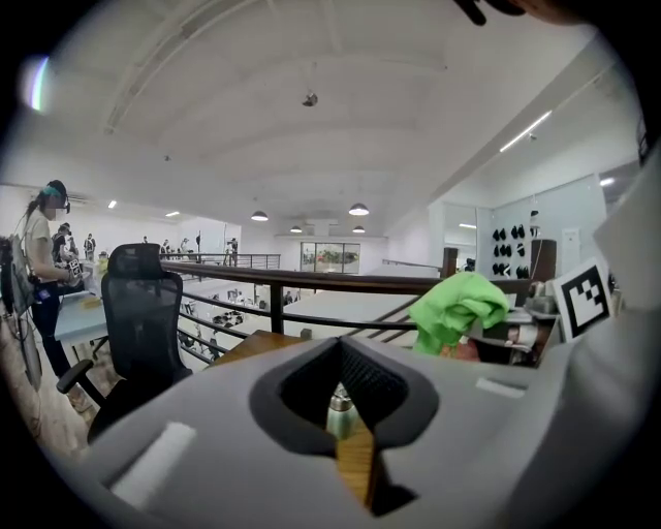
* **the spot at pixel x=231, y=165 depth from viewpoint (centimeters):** 328
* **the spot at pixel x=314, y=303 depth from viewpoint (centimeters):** 221
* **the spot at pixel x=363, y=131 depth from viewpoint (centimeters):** 251
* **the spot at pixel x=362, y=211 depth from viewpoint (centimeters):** 392
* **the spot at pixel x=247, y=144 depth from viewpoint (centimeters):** 267
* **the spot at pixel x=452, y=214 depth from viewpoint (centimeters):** 292
